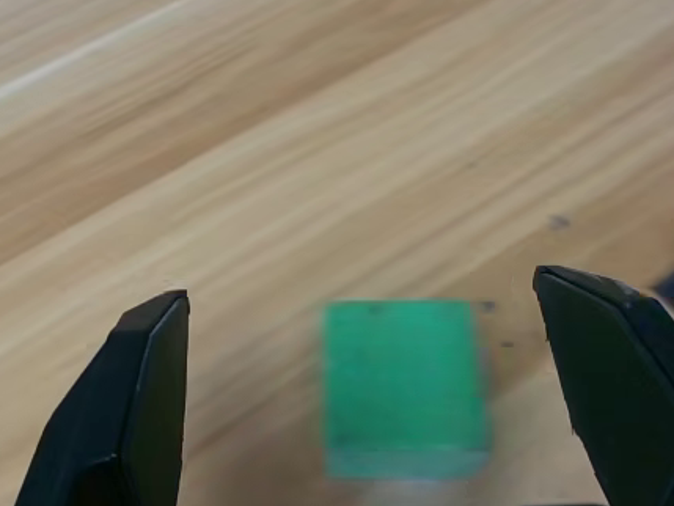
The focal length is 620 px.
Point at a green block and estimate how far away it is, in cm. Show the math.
Pixel: (407, 417)
Opposite edges: (326, 389), (483, 389)
Size in the image = 483 - 326 = 157 px
Physical size ≈ 3.8 cm
Depth = focal length · physical size / size in the image = 620 · 3.8 / 157 = 15.0 cm
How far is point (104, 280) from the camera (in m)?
0.22
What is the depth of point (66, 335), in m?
0.21
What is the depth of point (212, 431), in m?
0.19
